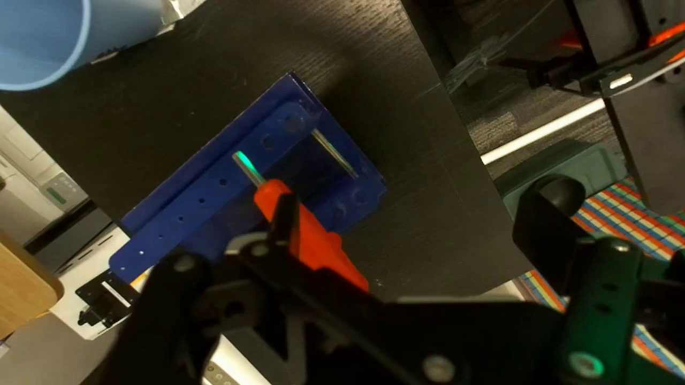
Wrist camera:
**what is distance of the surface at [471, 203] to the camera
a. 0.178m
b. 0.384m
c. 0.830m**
b

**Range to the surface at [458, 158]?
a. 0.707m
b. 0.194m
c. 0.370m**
c

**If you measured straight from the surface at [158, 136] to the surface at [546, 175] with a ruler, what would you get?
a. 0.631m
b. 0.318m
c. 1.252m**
c

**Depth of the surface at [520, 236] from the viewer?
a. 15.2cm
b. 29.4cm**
a

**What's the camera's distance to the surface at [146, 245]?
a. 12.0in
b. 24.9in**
a

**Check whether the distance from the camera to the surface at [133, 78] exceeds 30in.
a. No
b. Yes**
a

